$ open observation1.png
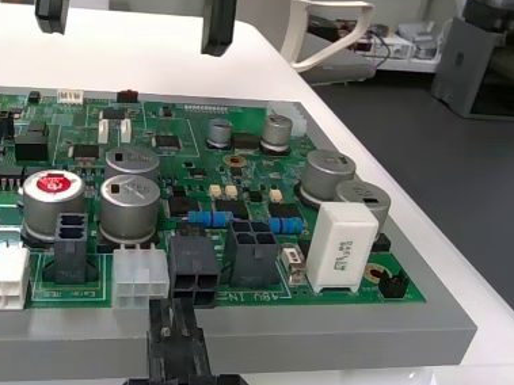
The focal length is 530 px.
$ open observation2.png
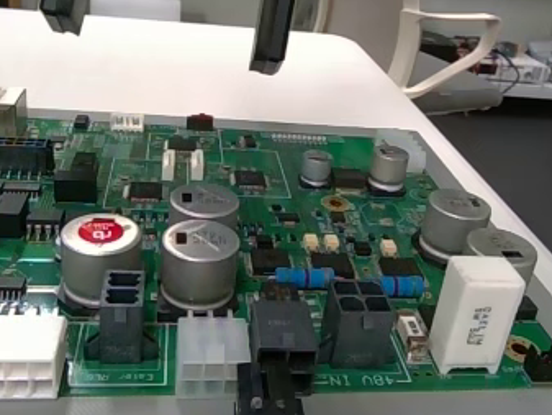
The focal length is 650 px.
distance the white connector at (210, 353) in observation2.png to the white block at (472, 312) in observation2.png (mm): 55
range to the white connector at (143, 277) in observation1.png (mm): 137
